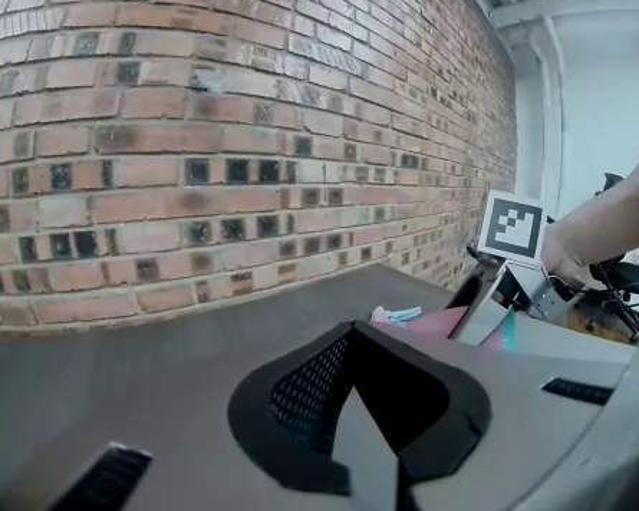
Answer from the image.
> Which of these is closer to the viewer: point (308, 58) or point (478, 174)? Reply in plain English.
Of point (308, 58) and point (478, 174), the shallower in depth is point (308, 58).
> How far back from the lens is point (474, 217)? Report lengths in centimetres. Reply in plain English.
Along the camera's viewing axis, point (474, 217) is 109.7 centimeters out.
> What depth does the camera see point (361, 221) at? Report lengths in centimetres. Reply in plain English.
The photo places point (361, 221) at a depth of 61.5 centimeters.
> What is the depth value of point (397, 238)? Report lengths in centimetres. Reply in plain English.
From the lens, point (397, 238) is about 72.8 centimeters away.
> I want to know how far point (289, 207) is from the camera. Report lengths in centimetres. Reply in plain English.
The estimated depth of point (289, 207) from the camera is 49.0 centimeters.
